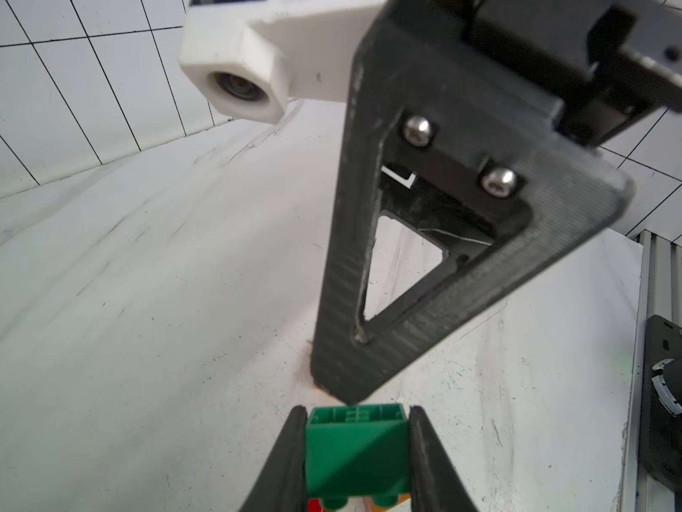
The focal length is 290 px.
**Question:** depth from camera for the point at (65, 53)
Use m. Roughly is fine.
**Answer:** I'd say 0.39 m.

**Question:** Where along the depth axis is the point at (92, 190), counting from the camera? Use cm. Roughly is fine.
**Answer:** The point at (92, 190) sits about 40 cm away.

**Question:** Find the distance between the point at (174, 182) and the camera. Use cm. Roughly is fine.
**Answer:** Close to 43 cm.

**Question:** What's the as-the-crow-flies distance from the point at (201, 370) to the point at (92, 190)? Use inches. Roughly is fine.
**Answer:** Roughly 12 in in a straight line.

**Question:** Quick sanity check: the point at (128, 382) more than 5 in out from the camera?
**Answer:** Yes.

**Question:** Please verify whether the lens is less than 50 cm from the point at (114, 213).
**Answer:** Yes.

